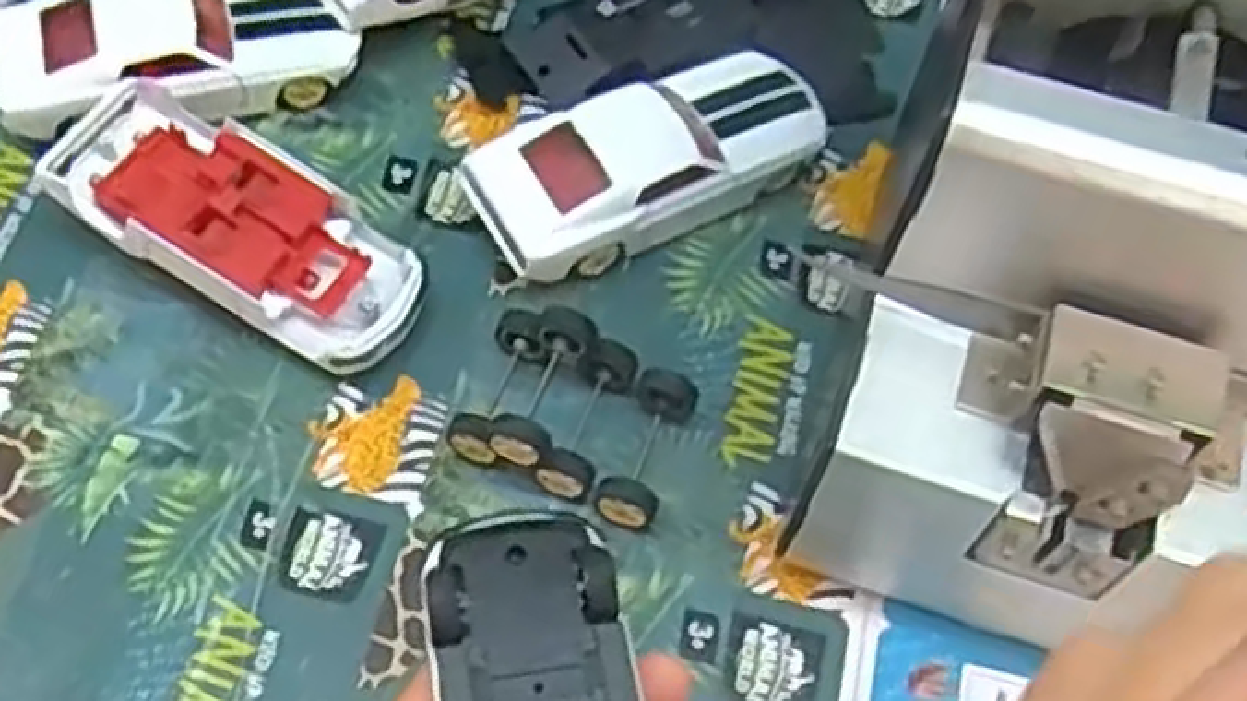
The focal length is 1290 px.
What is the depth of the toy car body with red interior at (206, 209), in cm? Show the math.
Edges: (75, 123), (413, 325)
Actual size ≈ 13.4 cm
Size in pixels = √((413 - 75)² + (325 - 123)²) = 394 px
Distance from the camera = focal length × actual size / size in pixels = 1290 × 13.4 / 394 = 43.9 cm
